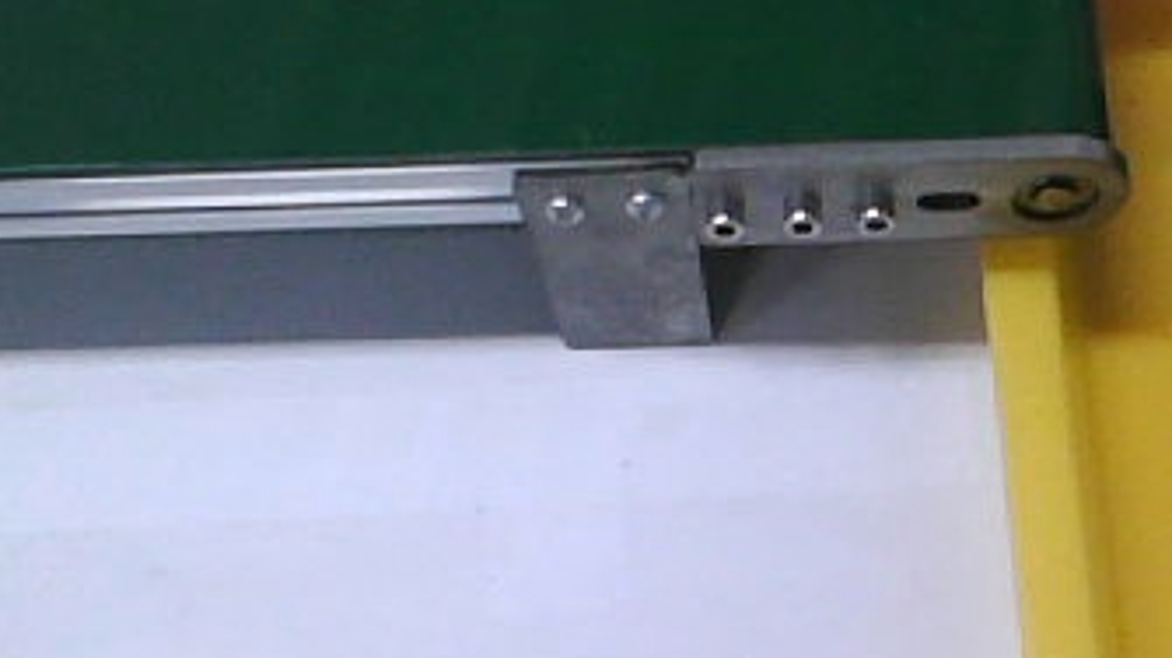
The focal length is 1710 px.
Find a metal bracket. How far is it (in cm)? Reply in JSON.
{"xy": [613, 229], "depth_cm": 33.6}
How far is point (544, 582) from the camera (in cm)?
36.3
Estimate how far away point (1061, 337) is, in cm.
34.4
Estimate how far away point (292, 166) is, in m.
0.329
